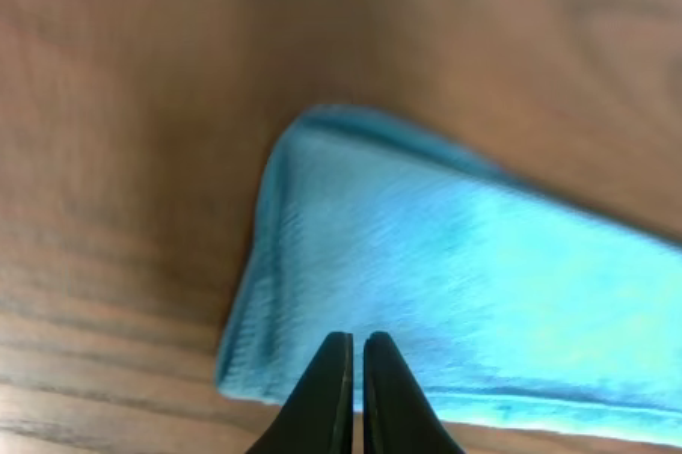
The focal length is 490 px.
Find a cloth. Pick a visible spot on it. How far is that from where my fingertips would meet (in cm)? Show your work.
Where the fingertips would meet: at (350, 356), depth ≈ 9.5 cm
Cloth: at (574, 328), depth ≈ 24.0 cm
Forward = object depth - fingertip depth = 24.0 - 9.5 = 14.5 cm
Right of the fingertips ≈ 10.9 cm
Down from the fingertips ≈ 3.8 cm
Straight-line distance = √(forward² + right² + down²) = √(14.5² + 10.9² + 3.8²) = 18.5 cm
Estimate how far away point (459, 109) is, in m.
0.22
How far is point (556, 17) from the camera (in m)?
0.25
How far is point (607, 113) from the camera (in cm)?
26.9
